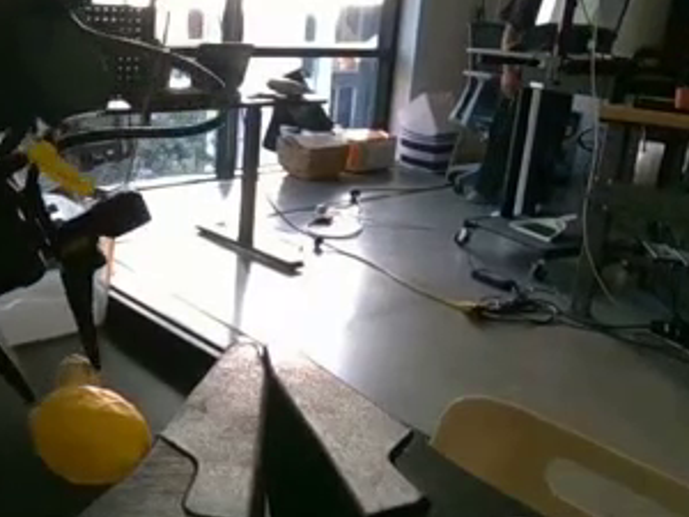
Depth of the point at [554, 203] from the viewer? The camera is 14.9 feet from the point at [554, 203].
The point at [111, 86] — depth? Its depth is about 1.3 feet.
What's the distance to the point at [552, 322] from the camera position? 10.2 feet or so.
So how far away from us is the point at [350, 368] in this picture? It's about 8.2 feet away.
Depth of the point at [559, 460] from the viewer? It's 1.1 feet away.
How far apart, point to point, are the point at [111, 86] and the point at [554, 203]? My estimate is 14.3 feet.
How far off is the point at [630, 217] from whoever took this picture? It's about 10.1 feet away.
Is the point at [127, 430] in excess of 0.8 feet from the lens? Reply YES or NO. YES
